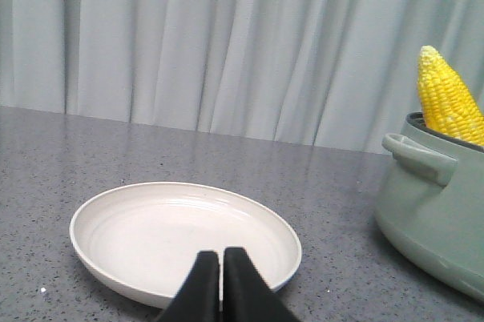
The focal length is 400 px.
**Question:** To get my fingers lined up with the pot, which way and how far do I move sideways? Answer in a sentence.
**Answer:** The arm's lateral step to align the jaws with the pot is 19.1 cm to the right.

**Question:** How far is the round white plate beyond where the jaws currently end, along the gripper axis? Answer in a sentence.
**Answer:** Measured along the approach axis, the fingertips are short of the round white plate by 21.8 cm.

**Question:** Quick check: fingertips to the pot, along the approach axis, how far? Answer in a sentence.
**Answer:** Depth-wise, along the approach, the pot lies in front of the fingers by 21.5 cm.

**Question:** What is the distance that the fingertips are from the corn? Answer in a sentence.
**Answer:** The separation between the fingertips and the corn measures 33.9 cm.

